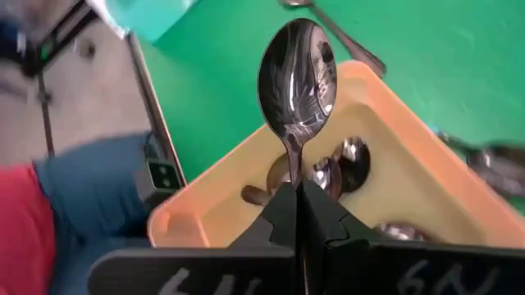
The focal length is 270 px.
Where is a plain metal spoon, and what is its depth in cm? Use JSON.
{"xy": [297, 78], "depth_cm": 10.1}
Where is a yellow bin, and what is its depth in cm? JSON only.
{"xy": [394, 164], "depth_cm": 24.7}
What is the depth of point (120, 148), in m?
0.500
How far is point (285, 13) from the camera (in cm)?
34.1
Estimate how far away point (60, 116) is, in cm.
190.8
